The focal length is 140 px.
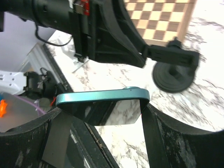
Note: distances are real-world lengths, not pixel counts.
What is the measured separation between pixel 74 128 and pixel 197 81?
0.425 meters

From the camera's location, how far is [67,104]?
0.099 meters

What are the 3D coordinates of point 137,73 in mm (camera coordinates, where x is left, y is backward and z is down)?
(-77, -436, -35)

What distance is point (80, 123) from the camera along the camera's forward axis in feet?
1.624

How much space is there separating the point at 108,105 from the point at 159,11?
41.8cm

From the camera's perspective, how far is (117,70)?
46.8 cm

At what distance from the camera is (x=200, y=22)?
1.257 feet

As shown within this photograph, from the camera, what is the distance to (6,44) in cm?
61.4

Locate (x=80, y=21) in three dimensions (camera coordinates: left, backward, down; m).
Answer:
(0.035, -0.148, -0.069)

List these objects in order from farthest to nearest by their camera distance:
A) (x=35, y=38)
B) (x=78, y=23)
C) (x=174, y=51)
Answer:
(x=35, y=38) → (x=174, y=51) → (x=78, y=23)

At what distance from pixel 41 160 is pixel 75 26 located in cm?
13.0

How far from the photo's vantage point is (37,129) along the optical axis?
0.076m

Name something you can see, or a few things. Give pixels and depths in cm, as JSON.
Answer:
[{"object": "phone", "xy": [105, 98], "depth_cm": 9.2}]

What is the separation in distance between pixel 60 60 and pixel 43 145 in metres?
0.563

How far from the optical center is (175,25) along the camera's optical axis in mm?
386

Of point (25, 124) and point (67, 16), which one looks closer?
point (25, 124)

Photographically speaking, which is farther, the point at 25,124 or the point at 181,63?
the point at 181,63

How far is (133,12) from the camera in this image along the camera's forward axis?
451mm
